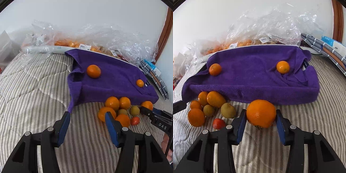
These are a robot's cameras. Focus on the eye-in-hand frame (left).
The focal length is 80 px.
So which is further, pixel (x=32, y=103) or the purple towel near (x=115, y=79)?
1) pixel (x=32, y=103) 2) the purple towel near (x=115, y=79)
2)
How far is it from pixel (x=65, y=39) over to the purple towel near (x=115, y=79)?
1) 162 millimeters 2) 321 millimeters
2)
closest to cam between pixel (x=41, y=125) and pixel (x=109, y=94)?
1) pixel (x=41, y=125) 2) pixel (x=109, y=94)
1)
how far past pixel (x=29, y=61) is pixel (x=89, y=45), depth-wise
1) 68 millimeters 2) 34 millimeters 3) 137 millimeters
3)
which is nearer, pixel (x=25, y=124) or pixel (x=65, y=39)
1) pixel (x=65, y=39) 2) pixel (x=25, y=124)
2)
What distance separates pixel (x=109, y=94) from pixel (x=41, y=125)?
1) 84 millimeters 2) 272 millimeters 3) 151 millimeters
3)
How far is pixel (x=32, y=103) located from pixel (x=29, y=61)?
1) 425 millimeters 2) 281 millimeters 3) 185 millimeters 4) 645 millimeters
3)
